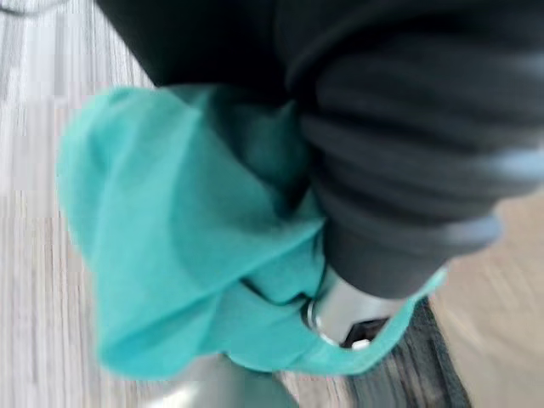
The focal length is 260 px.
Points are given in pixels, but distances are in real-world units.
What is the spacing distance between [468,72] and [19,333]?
756 mm

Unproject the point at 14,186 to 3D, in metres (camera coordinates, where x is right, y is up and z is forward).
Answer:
(-0.593, 0.058, 0.575)

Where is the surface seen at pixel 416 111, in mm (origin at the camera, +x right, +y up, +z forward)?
(38, 27, 70)

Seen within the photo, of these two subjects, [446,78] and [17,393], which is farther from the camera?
[17,393]

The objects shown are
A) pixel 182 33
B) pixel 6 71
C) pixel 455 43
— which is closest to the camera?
pixel 455 43

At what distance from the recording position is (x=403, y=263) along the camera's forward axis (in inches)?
3.94

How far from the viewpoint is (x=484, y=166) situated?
0.237 ft

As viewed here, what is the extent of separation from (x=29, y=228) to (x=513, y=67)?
77.5 cm

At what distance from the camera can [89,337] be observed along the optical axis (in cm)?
50.7

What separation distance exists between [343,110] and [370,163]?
0.02 meters

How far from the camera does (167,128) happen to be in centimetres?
9.3

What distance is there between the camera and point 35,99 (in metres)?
0.64

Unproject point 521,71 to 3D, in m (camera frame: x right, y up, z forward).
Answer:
(0.058, 0.033, 0.060)

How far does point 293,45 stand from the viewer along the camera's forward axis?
78mm

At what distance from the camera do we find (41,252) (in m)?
0.54

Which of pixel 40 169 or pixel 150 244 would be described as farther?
pixel 40 169

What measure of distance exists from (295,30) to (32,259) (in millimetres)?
711

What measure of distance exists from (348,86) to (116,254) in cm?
10.4

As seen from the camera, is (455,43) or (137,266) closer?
(455,43)

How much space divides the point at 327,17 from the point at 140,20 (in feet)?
0.20

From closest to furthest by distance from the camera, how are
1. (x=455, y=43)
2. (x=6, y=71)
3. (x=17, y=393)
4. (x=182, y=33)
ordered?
(x=455, y=43) < (x=182, y=33) < (x=17, y=393) < (x=6, y=71)

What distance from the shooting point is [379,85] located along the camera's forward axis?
0.07 m

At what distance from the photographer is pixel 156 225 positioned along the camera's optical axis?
0.10 meters
